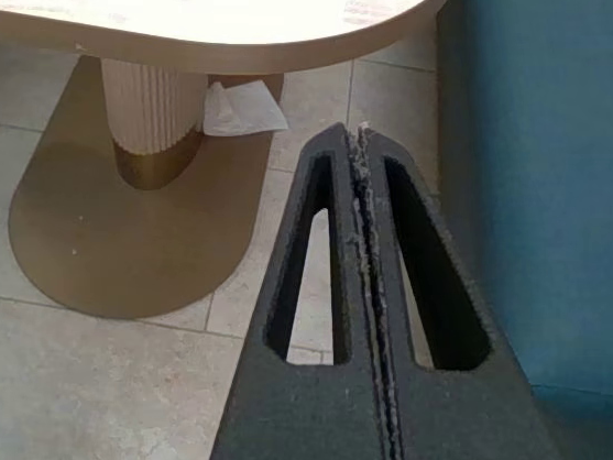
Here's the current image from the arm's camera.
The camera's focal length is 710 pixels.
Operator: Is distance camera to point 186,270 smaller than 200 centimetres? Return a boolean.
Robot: True
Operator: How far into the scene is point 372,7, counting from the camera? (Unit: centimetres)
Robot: Approx. 34.4 centimetres.
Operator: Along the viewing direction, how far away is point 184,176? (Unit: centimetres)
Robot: Approx. 116.0 centimetres.
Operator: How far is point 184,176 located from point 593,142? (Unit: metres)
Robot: Approx. 0.658 metres.
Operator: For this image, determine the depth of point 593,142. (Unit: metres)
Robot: Approx. 0.725 metres.
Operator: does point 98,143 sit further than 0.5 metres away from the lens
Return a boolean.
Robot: True
